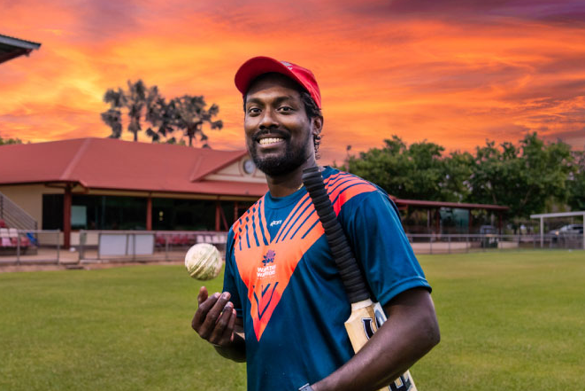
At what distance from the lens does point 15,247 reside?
25650 millimetres

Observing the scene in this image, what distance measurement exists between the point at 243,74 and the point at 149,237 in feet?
83.0

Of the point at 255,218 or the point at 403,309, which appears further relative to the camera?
the point at 255,218

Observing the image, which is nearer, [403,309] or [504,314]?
[403,309]

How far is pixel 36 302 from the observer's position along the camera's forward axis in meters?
13.3

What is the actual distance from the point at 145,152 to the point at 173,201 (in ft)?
11.9

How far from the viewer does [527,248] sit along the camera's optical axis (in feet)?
155

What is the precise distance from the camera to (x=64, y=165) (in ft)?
112

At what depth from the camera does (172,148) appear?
41297 mm

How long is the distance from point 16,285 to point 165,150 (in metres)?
24.7

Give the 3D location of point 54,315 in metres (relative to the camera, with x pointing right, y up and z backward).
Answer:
(-4.33, -2.18, -11.57)

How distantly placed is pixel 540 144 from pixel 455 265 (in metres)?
41.0

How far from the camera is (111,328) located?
10.3 m

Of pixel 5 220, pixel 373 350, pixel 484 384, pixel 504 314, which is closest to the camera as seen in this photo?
pixel 373 350

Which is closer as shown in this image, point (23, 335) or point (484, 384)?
point (484, 384)

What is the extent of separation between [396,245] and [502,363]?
7.12 metres

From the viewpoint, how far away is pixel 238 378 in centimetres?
733

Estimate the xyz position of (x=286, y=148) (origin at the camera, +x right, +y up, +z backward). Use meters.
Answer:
(-0.02, 0.16, -2.20)

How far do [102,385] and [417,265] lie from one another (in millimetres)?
5753

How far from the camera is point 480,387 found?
7200 millimetres

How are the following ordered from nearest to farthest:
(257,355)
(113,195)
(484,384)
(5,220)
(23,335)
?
(257,355), (484,384), (23,335), (5,220), (113,195)

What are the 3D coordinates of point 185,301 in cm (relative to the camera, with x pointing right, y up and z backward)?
(-232, -229, -1398)

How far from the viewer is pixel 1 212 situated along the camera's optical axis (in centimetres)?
2882
